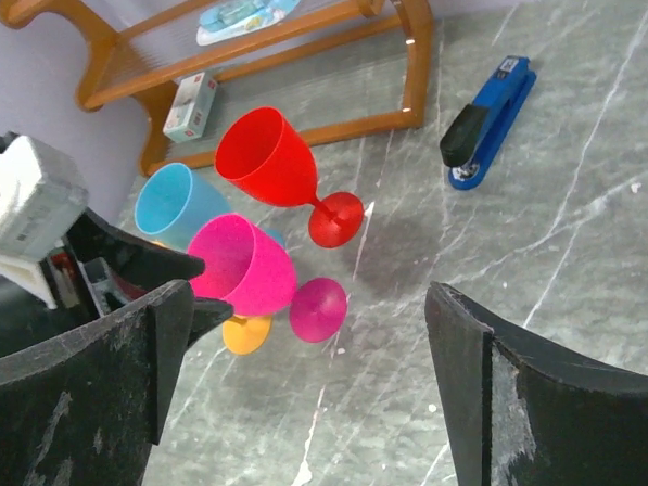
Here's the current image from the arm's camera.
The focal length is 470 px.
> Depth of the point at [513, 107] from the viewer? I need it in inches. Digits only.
19.4
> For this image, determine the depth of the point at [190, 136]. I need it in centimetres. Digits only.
75.3
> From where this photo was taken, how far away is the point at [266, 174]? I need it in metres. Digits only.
0.431
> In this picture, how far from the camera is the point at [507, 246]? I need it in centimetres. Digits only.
44.9
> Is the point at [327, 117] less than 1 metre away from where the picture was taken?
yes
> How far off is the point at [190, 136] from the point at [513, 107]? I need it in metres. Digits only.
0.491
